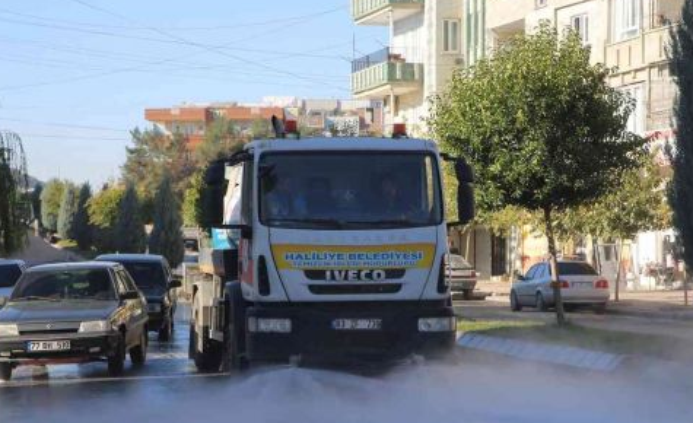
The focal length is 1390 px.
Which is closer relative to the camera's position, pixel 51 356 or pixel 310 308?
pixel 310 308

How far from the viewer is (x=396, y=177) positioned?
51.0 ft

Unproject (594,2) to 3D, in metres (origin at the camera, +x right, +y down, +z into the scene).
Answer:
(9.25, -7.80, 51.64)

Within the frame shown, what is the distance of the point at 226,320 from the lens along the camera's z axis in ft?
56.5

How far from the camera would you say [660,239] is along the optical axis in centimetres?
5250

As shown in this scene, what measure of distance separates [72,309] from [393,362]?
578 cm

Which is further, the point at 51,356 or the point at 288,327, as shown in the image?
the point at 51,356

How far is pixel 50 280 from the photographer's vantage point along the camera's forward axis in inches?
809

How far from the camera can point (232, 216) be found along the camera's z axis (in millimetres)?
18235

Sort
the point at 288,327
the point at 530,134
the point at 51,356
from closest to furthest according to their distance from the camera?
the point at 288,327 < the point at 51,356 < the point at 530,134

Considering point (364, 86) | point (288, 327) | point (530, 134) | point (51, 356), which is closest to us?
point (288, 327)

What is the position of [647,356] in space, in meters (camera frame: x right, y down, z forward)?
(4.11, 1.99, 18.90)

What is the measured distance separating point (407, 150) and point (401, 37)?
2308 inches

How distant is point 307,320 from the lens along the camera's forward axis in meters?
15.2

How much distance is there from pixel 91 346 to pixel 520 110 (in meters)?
9.60

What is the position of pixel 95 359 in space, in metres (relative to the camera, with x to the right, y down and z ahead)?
(-3.49, 2.06, 19.32)

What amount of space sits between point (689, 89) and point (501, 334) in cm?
795

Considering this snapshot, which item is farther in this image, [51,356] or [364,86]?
[364,86]

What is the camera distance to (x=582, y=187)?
25.3 m

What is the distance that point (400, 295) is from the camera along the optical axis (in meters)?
15.4

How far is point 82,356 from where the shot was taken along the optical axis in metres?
18.9

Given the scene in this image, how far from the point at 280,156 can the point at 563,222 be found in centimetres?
3039

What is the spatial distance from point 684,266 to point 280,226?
6021mm
